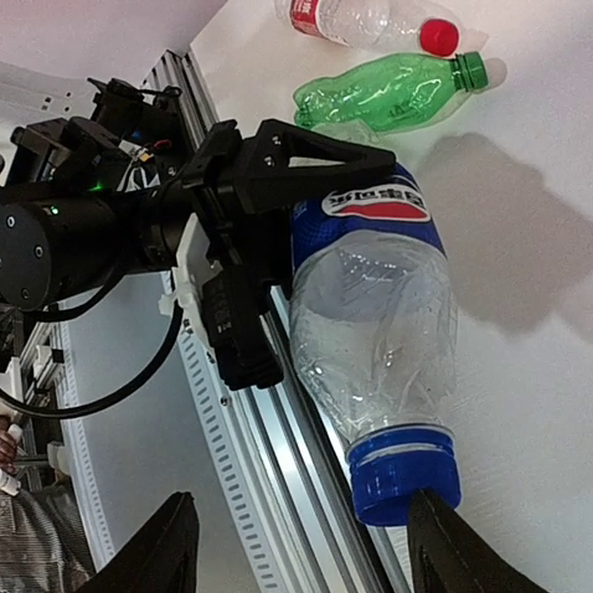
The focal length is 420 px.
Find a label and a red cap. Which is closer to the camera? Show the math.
Label: at (390, 207), depth ≈ 17.2 cm
Red cap: at (439, 36), depth ≈ 27.4 cm
Compare the depths: 17.2 < 27.4
Closer: label
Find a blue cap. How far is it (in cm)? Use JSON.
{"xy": [398, 462], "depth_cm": 9.8}
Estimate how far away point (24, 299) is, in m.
0.18
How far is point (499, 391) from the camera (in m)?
0.26
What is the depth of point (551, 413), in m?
0.23
